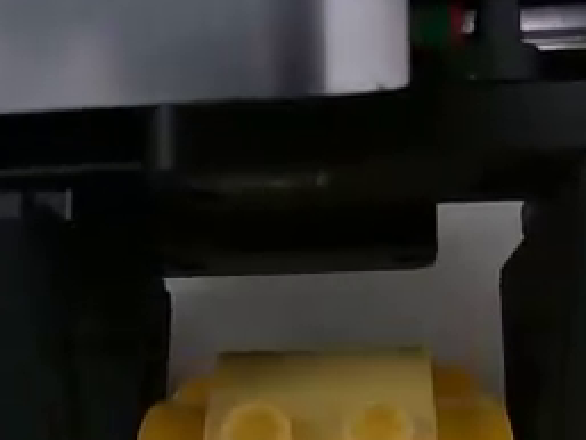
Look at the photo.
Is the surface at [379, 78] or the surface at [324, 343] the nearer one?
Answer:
The surface at [379, 78]
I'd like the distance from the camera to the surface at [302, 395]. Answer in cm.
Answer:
11.8 centimetres
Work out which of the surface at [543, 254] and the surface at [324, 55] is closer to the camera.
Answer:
The surface at [324, 55]
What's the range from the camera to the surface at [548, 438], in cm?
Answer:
10.6 centimetres
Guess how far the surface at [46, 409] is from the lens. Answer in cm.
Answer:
10.6 centimetres
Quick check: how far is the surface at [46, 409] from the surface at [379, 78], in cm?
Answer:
6.1 centimetres
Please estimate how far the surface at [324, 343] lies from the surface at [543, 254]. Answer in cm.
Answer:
6.3 centimetres
